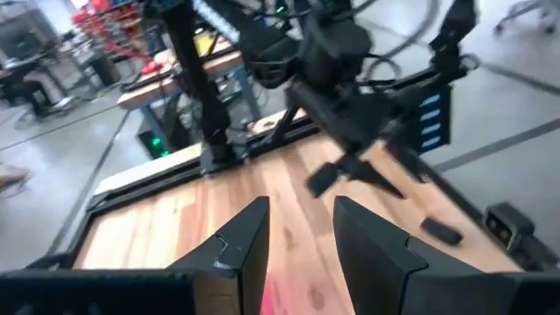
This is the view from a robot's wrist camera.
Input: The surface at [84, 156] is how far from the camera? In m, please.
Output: Somewhere near 3.494 m.
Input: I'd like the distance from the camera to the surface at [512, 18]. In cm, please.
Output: That's 291.1 cm.
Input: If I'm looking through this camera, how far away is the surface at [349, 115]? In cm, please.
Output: Looks like 36.4 cm.
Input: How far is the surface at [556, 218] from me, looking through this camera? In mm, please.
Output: Around 1272 mm.
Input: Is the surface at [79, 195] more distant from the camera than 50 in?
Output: yes
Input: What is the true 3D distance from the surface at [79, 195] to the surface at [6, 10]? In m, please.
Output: The distance is about 3.323 m.
